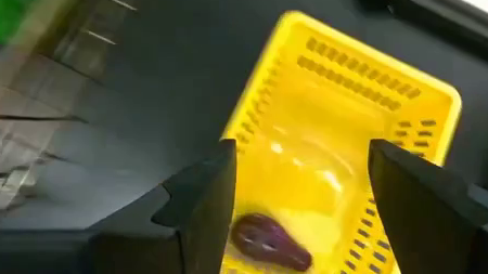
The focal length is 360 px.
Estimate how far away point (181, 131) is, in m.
0.242
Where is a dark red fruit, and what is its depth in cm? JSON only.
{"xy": [261, 239], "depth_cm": 21.4}
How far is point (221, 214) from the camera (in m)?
0.086
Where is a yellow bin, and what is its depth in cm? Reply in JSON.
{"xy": [334, 95], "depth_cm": 25.2}
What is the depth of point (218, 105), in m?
0.247
